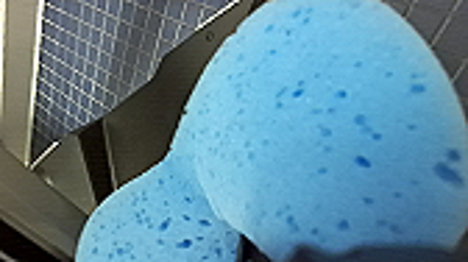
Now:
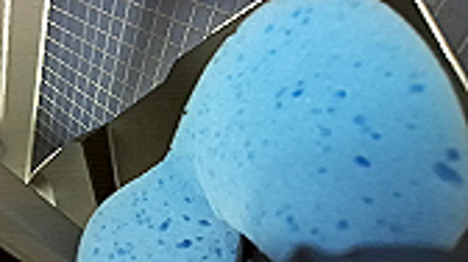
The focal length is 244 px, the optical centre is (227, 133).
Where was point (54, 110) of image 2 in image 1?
[51, 107]
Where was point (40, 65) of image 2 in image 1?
[36, 62]
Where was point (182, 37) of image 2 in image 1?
[174, 34]
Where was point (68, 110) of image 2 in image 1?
[65, 107]
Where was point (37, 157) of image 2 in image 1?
[35, 153]
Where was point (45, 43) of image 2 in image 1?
[41, 40]
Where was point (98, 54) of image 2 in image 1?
[93, 51]
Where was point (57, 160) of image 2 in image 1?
[54, 154]
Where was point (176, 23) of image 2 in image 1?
[168, 20]
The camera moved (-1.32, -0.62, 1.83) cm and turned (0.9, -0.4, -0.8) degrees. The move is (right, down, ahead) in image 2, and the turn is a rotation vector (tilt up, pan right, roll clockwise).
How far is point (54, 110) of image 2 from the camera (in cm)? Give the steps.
Same point in image 1: (51, 107)
Lens distortion: small
Without the rotation = (51, 107) rotated by (-0.9, 0.4, 0.8) degrees = (54, 109)
Shift in y = 109 − 110 = -1 px, too small to triangulate
Depth ≈ 88.1 cm
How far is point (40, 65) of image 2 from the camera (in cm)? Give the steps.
Same point in image 1: (36, 62)
Lens distortion: small
Without the rotation = (36, 62) rotated by (-0.9, 0.4, 0.8) degrees = (41, 64)
Shift in x = 41 − 40 = 1 px, too small to triangulate
Depth ≈ 87.8 cm
